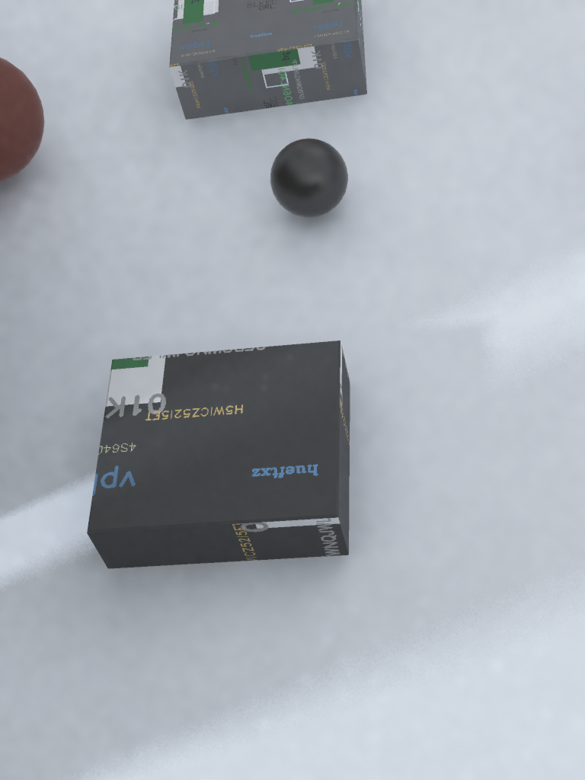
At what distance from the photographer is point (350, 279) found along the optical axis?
20.06 inches

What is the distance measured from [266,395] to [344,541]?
0.193 feet

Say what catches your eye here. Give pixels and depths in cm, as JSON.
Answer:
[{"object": "ball", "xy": [308, 177], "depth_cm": 50.9}]

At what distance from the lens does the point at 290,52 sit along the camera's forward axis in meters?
0.553

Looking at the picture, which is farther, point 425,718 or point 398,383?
point 398,383

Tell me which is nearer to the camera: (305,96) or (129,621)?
(129,621)

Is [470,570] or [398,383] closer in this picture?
[470,570]

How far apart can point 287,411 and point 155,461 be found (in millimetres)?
48

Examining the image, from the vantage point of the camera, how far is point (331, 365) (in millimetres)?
452

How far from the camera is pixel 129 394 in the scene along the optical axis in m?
0.460

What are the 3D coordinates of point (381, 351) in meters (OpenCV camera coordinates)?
(0.033, -0.014, 0.485)

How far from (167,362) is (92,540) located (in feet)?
0.238

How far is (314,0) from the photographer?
568 millimetres

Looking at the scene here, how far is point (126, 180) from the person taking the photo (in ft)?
1.859

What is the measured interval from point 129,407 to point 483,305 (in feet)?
0.458

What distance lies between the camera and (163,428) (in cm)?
44.8

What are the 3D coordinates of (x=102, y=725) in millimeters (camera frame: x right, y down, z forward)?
(-61, 108, 414)

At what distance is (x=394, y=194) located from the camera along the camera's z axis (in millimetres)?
533
